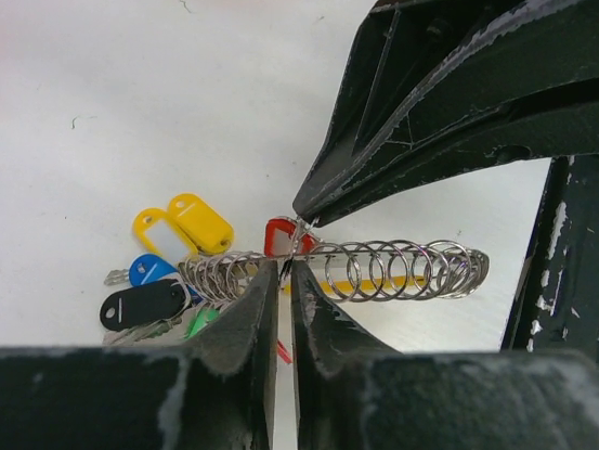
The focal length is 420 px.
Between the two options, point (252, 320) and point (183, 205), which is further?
point (183, 205)

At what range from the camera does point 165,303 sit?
216mm

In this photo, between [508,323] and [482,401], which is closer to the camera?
[482,401]

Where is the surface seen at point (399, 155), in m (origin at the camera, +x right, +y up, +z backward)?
(0.031, 0.021, -0.130)

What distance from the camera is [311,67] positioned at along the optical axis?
32.1 centimetres

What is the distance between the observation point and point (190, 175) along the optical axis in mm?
272

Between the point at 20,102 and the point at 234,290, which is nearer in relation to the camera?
the point at 234,290

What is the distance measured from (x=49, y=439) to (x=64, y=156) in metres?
0.281

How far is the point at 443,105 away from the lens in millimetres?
108

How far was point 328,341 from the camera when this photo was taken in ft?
0.265

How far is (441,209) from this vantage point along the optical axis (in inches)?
11.02

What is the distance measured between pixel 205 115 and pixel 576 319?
0.887 feet

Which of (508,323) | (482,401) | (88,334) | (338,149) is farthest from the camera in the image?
(508,323)

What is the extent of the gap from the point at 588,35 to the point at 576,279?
238 millimetres

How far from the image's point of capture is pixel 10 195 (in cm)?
25.4

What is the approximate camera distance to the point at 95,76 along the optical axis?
0.298 metres

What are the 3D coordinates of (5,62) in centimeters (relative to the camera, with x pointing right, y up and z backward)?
(-21.2, 11.7, -29.5)

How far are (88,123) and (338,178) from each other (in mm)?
214

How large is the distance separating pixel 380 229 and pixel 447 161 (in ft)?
0.478

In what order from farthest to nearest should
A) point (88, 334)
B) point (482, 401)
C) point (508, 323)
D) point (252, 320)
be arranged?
point (508, 323)
point (88, 334)
point (252, 320)
point (482, 401)

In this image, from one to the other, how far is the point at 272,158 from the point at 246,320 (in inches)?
7.96

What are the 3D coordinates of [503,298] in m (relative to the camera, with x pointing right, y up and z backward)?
(0.123, -0.045, -0.259)

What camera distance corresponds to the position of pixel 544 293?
0.261m
